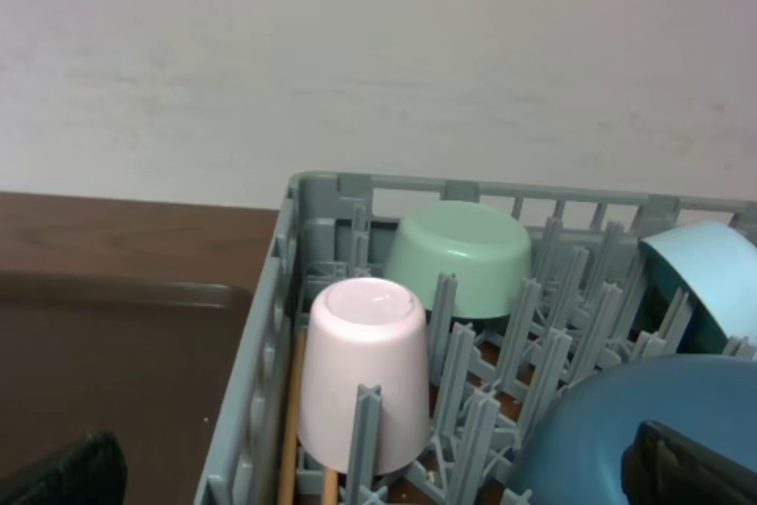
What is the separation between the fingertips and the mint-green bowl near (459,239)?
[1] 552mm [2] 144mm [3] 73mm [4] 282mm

4

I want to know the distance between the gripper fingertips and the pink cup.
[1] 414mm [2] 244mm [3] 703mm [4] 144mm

4

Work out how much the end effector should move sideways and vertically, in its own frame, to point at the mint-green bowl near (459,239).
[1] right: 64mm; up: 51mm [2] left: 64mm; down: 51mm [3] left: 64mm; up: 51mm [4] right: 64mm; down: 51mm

4

